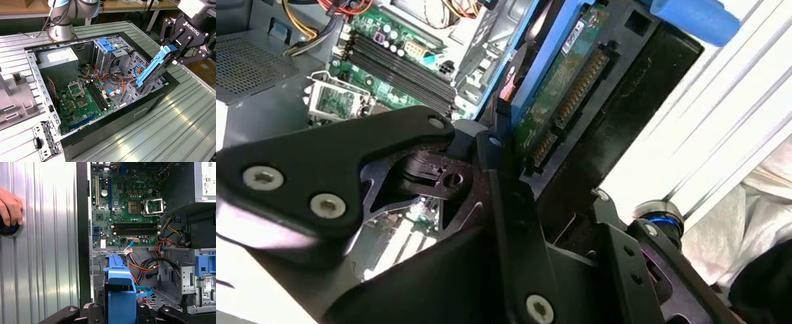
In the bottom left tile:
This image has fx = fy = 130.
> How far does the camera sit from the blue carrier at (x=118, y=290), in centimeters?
I'd estimate 10.6 centimeters.
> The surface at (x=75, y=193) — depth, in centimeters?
The surface at (x=75, y=193) sits about 42.0 centimeters away.
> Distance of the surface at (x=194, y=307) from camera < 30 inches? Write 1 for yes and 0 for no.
1
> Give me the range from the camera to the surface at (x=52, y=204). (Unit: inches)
Looks like 16.1 inches.
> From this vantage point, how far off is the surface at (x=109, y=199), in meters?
The camera is 0.408 meters from the surface at (x=109, y=199).
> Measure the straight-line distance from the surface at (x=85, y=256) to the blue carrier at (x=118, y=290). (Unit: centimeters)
15.2 centimeters
